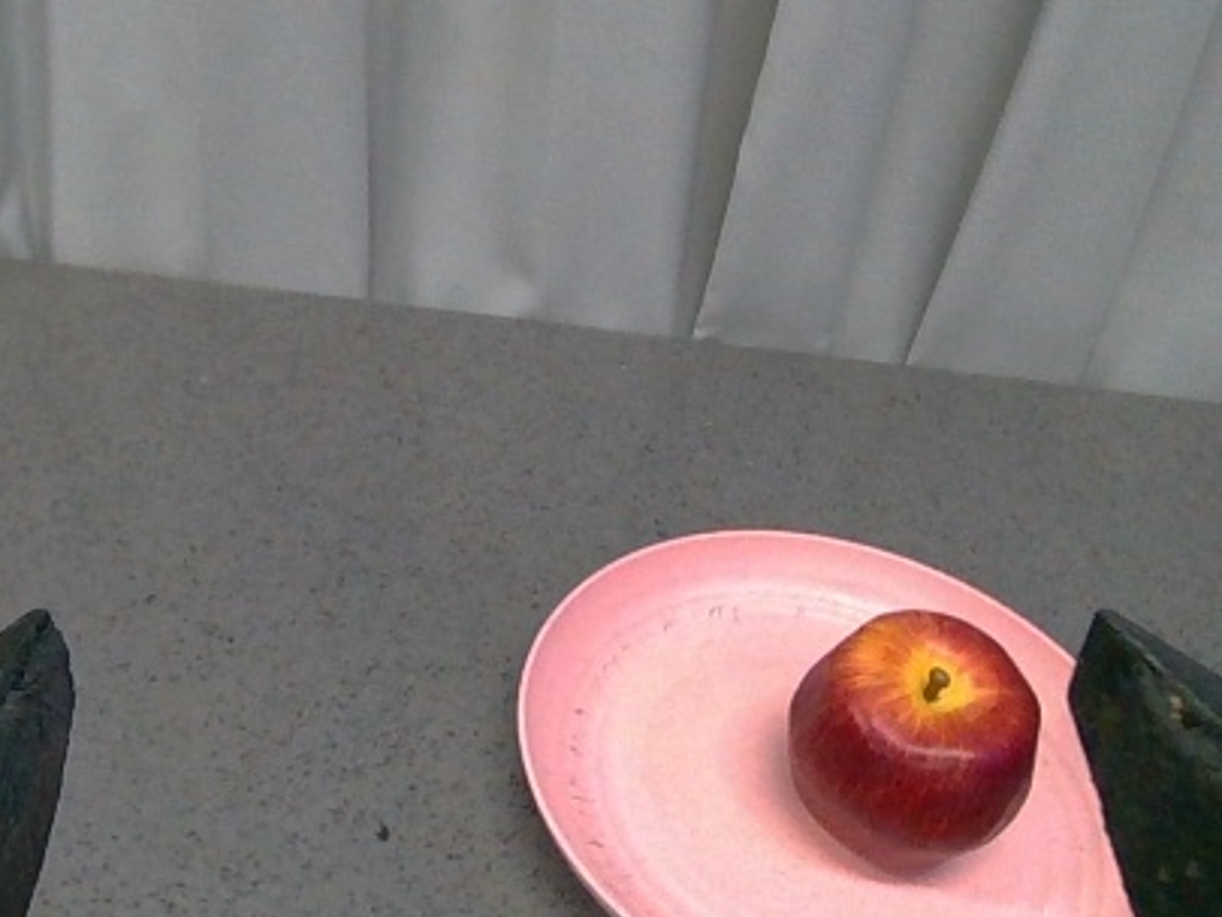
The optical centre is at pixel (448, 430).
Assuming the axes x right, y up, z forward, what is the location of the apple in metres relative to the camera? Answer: (0.148, -0.090, 0.380)
